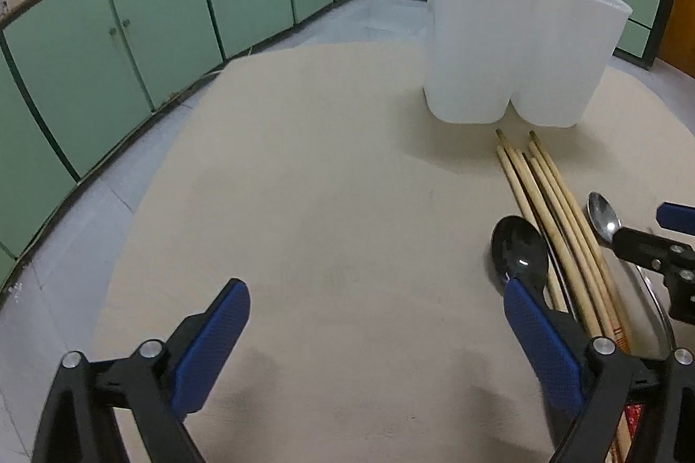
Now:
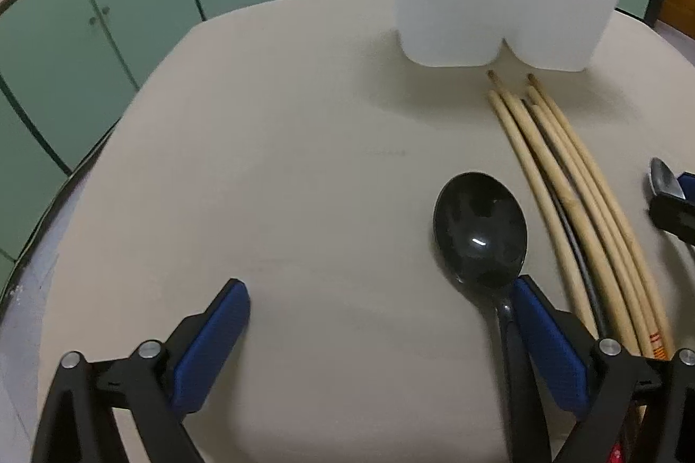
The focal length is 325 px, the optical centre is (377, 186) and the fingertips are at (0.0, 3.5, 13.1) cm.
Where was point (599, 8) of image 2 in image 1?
[589, 75]
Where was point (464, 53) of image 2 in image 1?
[478, 113]
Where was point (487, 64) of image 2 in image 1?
[496, 122]
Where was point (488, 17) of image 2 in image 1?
[499, 83]
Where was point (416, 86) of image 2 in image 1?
[438, 138]
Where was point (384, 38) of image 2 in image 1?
[411, 95]
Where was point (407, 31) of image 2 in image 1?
[432, 94]
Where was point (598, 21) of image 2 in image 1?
[588, 86]
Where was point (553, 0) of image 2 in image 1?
[551, 72]
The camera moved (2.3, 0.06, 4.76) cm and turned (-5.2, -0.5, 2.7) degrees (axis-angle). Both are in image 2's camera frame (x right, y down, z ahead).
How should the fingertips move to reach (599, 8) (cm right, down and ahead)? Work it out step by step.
Same point in image 1: (589, 75)
Lens distortion: too large to triangulate
Depth by eye ~ 14.2 cm
Right of the camera ~ 13.6 cm
Down from the camera ~ -10.9 cm
Offset = (right, down, depth) - fingertips = (13.6, -10.9, 14.2) - (0.0, 3.5, 13.1) = (13.6, -14.4, 1.1) cm
Between the fingers? no
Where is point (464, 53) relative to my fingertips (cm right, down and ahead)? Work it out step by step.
Same point in image 1: (478, 113)
Lens distortion: too large to triangulate
Depth by eye ~ 18.2 cm
Right of the camera ~ 5.4 cm
Down from the camera ~ -8.1 cm
Offset = (right, down, depth) - fingertips = (5.4, -8.1, 18.2) - (0.0, 3.5, 13.1) = (5.4, -11.6, 5.1) cm
Between the fingers? no
